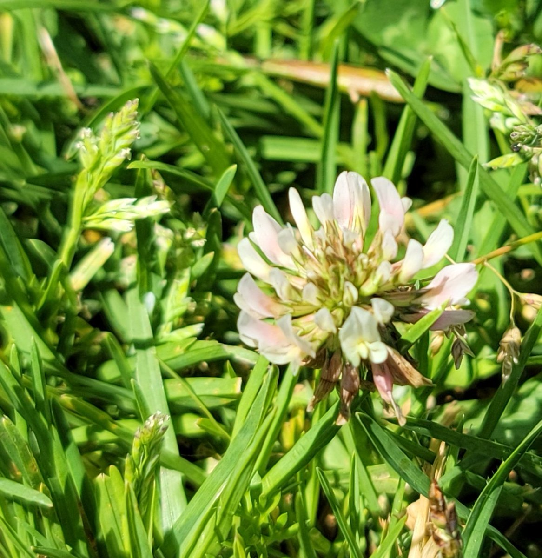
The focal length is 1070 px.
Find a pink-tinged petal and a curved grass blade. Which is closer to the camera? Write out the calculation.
Pink-tinged petal: at (442, 319), depth ≈ 8.6 cm
Curved grass blade: at (250, 169), depth ≈ 11.3 cm
Comparison: 8.6 < 11.3
Closer: pink-tinged petal
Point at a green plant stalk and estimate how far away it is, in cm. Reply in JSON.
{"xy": [74, 223], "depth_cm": 10.8}
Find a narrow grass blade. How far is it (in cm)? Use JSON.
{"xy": [155, 404], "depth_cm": 10.1}
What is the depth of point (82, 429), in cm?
10.0
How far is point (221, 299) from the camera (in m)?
0.113
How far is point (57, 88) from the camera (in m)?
0.124
